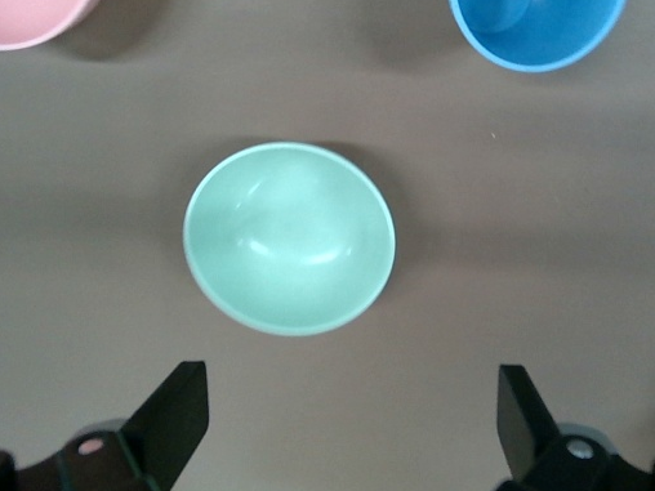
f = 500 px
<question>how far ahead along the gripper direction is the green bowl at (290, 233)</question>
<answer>20.8 cm in the pointing direction.</answer>
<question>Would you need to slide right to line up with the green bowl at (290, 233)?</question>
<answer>No</answer>
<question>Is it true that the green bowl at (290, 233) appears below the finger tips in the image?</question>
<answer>No.</answer>
